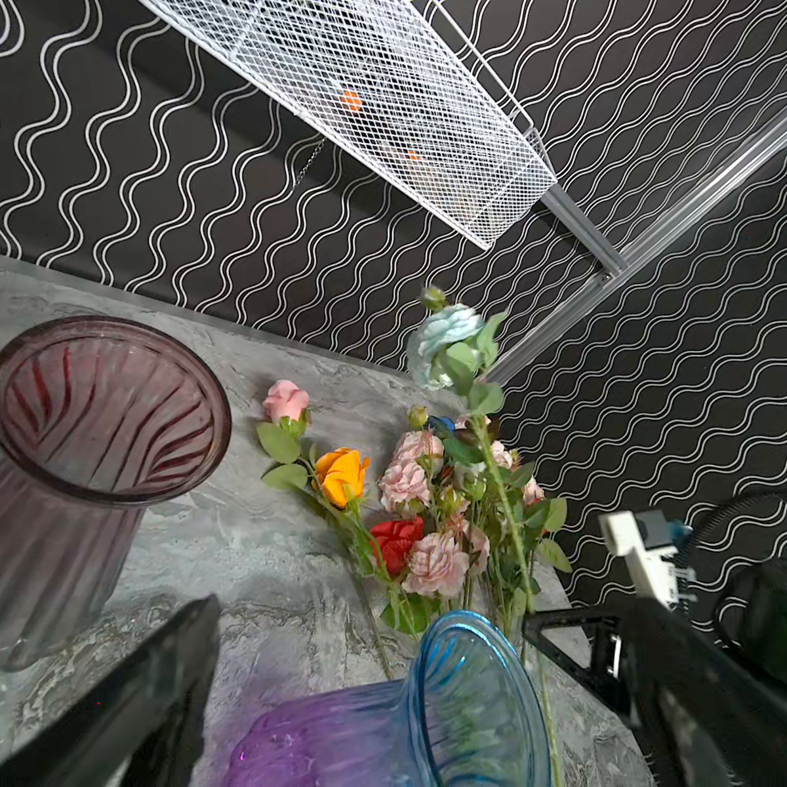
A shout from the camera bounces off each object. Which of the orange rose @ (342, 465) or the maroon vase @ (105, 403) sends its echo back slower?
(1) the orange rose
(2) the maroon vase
(1)
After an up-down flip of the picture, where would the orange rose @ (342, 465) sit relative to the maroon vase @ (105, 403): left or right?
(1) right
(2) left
(1)
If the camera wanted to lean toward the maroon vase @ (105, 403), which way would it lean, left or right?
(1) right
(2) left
(2)
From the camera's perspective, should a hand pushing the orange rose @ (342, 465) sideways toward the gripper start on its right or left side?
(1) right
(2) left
(2)
